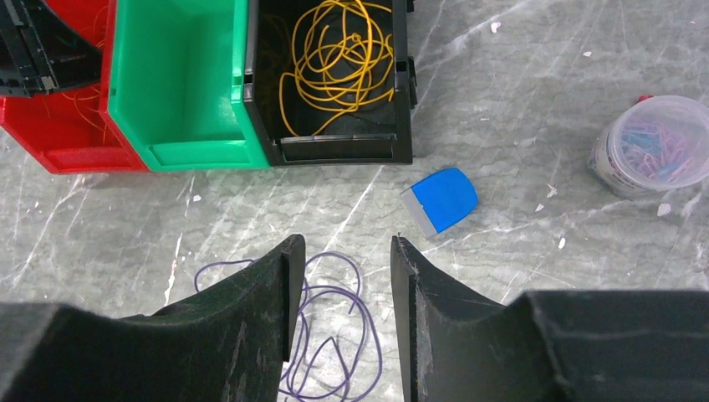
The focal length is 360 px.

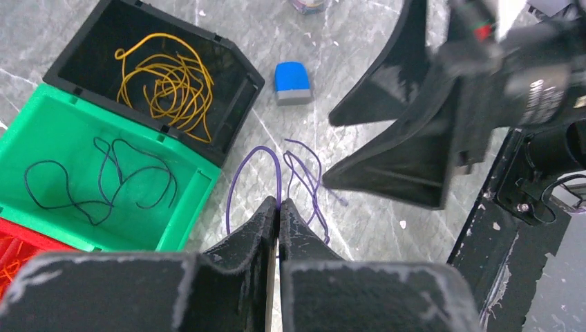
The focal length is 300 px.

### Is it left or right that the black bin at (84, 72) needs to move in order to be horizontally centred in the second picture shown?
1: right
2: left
1

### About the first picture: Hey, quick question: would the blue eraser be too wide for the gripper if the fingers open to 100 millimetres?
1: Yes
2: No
2

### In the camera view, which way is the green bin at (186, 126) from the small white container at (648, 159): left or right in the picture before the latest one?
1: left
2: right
1

